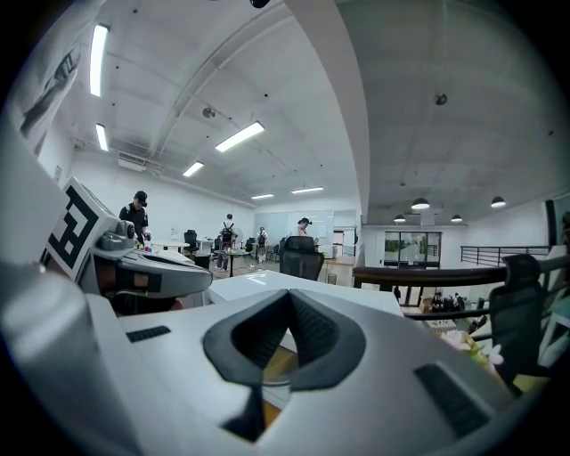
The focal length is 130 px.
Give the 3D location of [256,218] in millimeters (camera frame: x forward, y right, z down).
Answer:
(6350, -1533, -295)

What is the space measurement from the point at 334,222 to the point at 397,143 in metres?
3.431

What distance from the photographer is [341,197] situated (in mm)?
4984

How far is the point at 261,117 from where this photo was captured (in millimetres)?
2410

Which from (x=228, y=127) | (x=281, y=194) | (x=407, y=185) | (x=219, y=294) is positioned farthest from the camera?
(x=281, y=194)

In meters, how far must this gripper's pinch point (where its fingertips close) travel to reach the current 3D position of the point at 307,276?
1.362

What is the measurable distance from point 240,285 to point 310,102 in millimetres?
3009

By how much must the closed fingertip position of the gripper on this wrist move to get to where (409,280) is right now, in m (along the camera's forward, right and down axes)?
(0.351, 0.546, 0.195)

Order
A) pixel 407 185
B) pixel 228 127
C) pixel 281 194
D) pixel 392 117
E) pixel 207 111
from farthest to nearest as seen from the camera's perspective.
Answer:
pixel 281 194 → pixel 407 185 → pixel 228 127 → pixel 392 117 → pixel 207 111

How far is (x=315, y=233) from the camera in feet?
17.325

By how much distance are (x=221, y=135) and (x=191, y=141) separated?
41.53 inches

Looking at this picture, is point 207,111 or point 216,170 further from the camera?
point 216,170

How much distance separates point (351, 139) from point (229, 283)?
4.990ft

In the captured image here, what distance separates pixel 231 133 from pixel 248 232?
482.4cm

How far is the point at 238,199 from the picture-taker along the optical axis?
606.2 centimetres

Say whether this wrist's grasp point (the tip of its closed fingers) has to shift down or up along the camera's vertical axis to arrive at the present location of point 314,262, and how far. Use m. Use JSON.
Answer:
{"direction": "down", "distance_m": 0.334}

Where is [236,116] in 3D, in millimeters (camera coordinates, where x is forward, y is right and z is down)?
(2344, -1138, -2360)

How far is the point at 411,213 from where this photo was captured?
14.506 feet

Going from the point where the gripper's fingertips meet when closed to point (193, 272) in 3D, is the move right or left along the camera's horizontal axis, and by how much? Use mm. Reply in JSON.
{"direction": "left", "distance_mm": 88}

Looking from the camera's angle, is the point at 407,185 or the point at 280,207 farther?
the point at 280,207

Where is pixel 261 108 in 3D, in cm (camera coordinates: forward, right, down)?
(216.3, -54.9, -233.1)

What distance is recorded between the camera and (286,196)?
5911 millimetres

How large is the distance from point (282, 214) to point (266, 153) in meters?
2.716

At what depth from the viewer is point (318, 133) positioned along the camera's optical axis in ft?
9.213

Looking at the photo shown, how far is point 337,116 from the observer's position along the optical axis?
2228mm

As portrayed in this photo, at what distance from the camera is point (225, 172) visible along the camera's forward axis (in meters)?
5.014

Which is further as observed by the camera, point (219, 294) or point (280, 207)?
point (280, 207)
